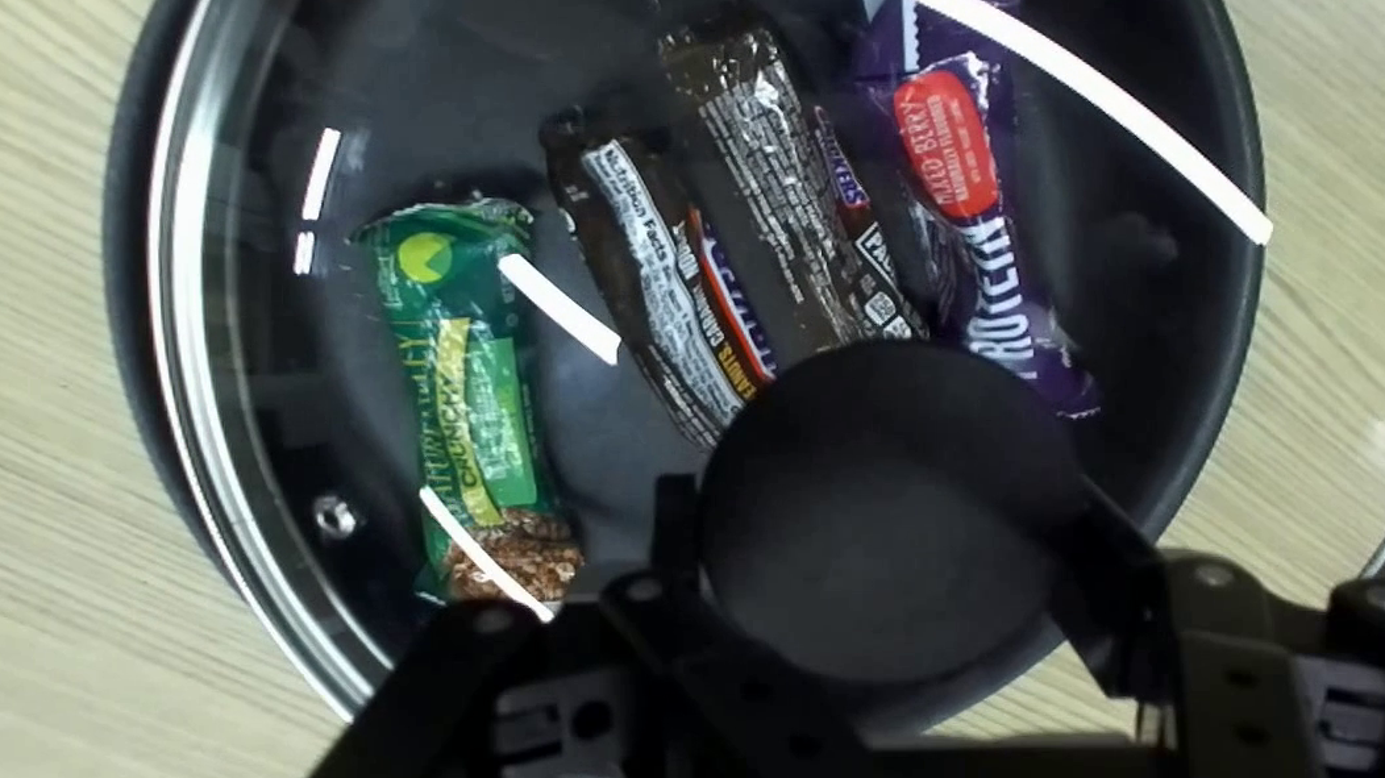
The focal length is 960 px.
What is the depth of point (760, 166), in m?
0.251
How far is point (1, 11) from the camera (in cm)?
25.1
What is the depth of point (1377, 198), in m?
0.297
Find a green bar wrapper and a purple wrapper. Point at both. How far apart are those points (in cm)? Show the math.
Green bar wrapper: pixel (440, 245), depth ≈ 25.9 cm
Purple wrapper: pixel (931, 74), depth ≈ 23.6 cm
Difference in the image plane ≈ 13.2 cm
Depth difference = 25.9 − 23.6 = 2.3 cm
Total distance = √(difference in the image plane² + depth difference²) = √(13.2² + 2.3²) = 13.4 cm
